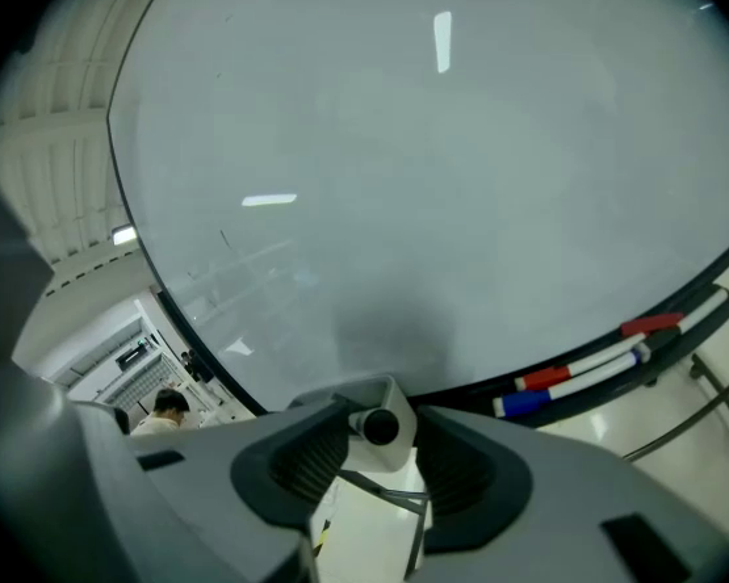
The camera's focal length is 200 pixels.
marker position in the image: (380, 428)
